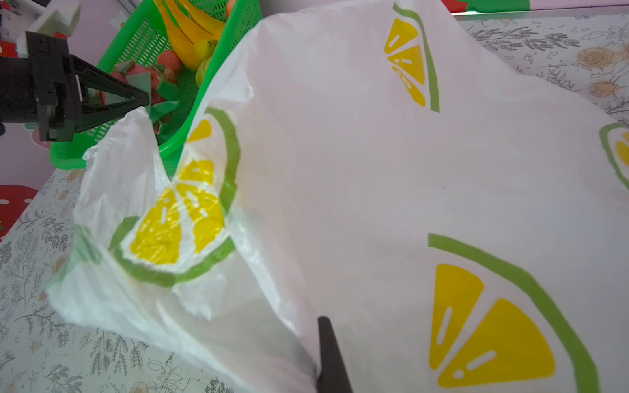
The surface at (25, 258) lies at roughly 45.7cm from the camera.
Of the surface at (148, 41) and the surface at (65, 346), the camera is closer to the surface at (65, 346).
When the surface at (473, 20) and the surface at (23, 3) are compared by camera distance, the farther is the surface at (473, 20).
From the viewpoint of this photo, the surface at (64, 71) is 26.6cm away.
